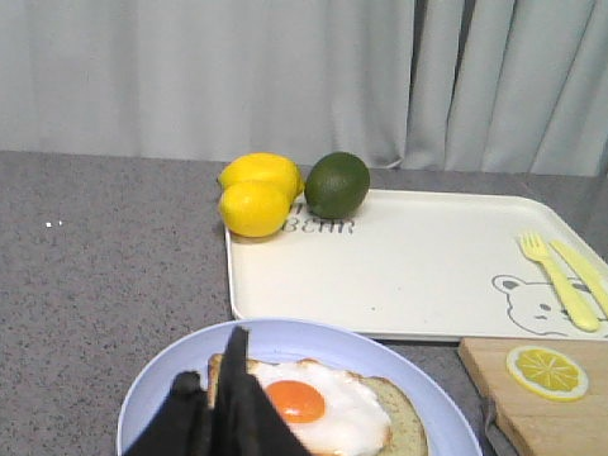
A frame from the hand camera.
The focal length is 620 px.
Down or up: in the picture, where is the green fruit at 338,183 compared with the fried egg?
up
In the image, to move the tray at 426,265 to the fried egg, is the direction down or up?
down
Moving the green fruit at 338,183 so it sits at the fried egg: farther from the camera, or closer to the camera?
closer
